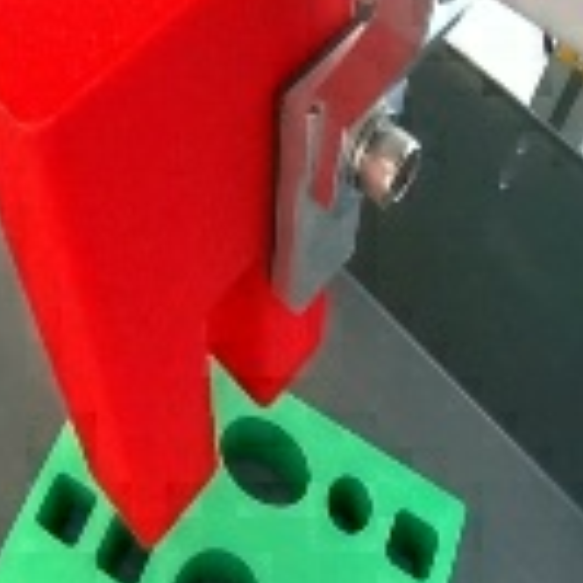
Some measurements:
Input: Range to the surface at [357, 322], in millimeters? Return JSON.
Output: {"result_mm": 512}
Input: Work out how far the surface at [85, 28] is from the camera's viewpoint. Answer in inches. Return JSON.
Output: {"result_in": 3.8}
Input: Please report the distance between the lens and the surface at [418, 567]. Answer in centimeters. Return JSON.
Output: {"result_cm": 42.1}
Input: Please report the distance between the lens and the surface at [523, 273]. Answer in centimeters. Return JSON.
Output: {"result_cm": 44.5}
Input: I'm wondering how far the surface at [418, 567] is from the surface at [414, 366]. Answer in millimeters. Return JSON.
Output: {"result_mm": 120}
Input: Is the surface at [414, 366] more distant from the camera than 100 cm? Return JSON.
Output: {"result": false}
